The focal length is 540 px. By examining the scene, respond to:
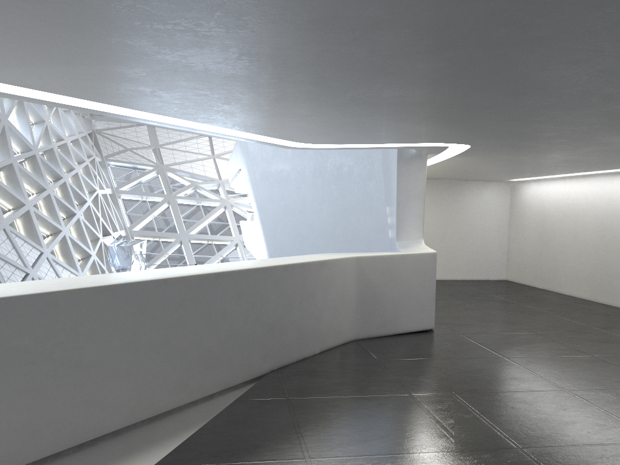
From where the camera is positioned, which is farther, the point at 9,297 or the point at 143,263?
the point at 143,263

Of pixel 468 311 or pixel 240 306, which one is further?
pixel 468 311

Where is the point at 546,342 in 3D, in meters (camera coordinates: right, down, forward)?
(4.76, 2.22, 10.80)

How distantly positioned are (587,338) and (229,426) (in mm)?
8470

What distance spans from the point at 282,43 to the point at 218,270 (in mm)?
3979

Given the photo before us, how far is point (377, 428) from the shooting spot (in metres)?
6.30

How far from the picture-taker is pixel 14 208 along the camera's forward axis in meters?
27.1

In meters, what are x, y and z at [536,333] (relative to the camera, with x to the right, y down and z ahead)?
(4.90, 2.19, 11.61)

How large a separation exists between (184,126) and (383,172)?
9.10 meters

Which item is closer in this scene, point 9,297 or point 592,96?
point 9,297

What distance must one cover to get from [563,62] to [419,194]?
809 cm

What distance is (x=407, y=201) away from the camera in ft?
43.1

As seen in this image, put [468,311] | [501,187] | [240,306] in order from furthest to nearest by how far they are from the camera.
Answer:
1. [501,187]
2. [468,311]
3. [240,306]

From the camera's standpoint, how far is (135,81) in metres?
5.39

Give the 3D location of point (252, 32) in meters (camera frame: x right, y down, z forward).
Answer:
(-0.43, -1.49, 4.02)

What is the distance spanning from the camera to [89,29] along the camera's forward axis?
393cm

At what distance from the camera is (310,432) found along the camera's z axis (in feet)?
20.2

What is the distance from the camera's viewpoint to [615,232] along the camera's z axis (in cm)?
1552

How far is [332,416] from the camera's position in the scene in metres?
6.64

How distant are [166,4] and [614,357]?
32.2 ft

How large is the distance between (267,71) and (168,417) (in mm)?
4430

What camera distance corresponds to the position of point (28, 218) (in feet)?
89.4

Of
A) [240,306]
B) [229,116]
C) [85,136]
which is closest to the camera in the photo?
[229,116]
